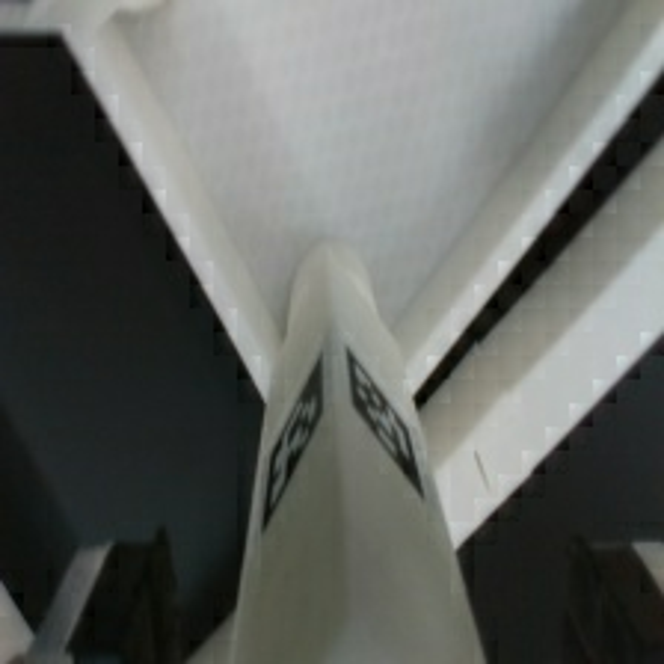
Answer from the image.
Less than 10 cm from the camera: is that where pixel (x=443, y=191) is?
no
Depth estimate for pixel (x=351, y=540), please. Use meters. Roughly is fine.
0.06 m
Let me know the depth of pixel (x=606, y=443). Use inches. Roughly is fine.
8 in
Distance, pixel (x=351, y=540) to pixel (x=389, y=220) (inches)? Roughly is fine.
5 in
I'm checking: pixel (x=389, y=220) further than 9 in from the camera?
no
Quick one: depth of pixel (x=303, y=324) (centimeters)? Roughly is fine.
14 cm
